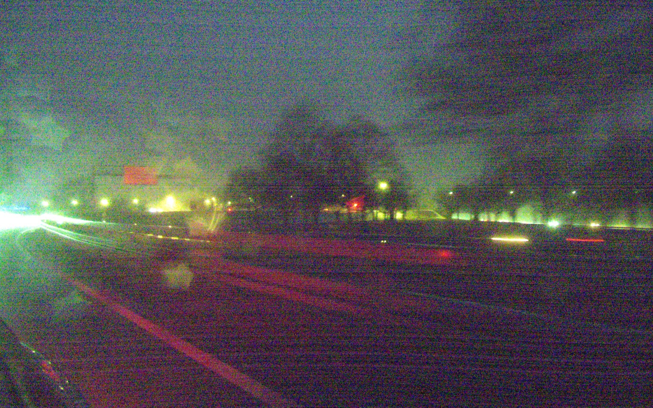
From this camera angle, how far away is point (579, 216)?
6.78 m

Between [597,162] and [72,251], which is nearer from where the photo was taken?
[72,251]

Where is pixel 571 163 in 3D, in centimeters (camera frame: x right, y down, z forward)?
(515, -79, 700)

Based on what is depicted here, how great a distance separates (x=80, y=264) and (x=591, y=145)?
12.4 m

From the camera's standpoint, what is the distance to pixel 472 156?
9.59 m

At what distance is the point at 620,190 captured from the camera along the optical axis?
29631 millimetres

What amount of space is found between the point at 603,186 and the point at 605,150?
11.9 feet

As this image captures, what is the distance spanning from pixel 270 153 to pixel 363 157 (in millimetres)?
10874

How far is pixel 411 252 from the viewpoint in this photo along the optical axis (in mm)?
13668

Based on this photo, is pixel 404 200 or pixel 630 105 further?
pixel 404 200

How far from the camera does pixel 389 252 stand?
1423cm

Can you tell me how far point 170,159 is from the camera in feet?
153

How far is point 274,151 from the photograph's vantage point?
35.8 meters

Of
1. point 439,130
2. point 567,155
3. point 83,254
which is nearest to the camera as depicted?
point 567,155

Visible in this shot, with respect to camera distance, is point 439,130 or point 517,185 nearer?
point 439,130

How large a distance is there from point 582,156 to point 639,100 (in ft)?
5.10

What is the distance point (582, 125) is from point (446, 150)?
8.19ft

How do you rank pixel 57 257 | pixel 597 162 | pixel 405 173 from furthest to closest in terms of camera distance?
pixel 405 173 > pixel 597 162 > pixel 57 257

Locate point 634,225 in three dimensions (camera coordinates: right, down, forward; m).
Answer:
(37.85, 2.72, 41.06)

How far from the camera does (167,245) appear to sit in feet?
50.9

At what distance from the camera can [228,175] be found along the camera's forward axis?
66.2 metres

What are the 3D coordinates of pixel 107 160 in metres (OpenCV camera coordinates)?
(-27.55, -5.24, 43.63)

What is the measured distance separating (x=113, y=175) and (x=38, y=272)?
136 ft
